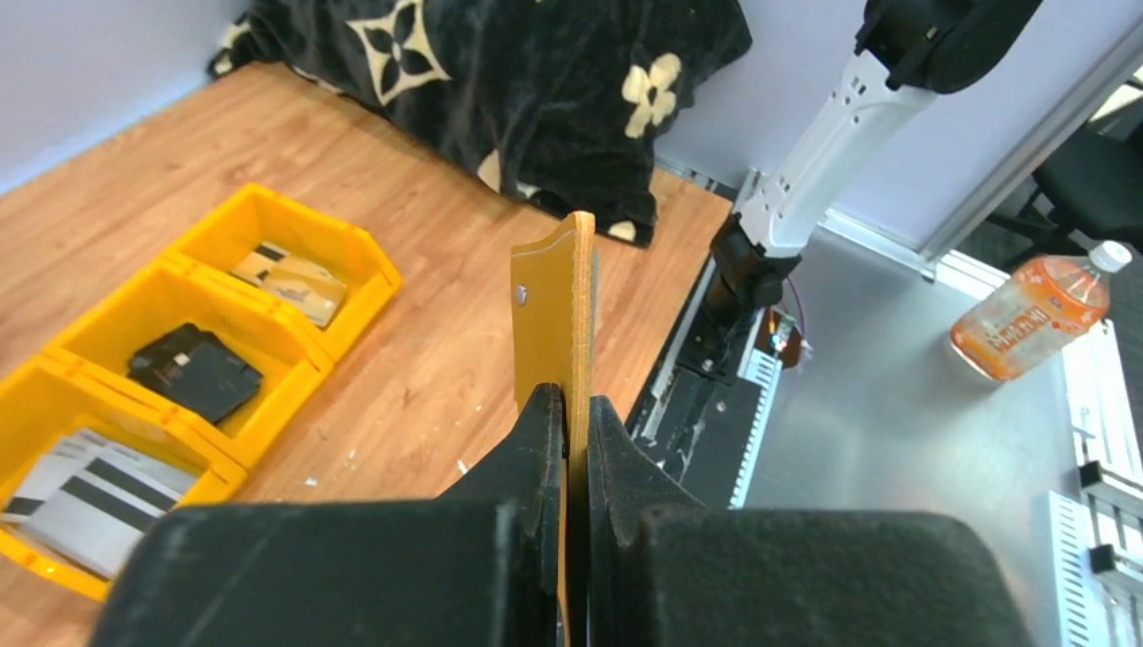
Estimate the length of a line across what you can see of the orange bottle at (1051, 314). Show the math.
True size ≈ 9.7 cm
Endpoints: (1020, 269), (1069, 341)
Apparent size = √((1069 − 1020)² + (341 − 269)²) = 87 px
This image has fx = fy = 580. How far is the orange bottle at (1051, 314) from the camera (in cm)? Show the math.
Distance = focal length × true size ÷ apparent size = 580 × 9.7 ÷ 87 = 64.7 cm
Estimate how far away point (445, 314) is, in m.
0.645
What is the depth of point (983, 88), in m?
0.691
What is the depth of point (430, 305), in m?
0.648
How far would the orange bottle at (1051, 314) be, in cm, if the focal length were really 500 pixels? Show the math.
Distance = focal length × true size ÷ apparent size = 500 × 9.7 ÷ 87 = 55.7 cm
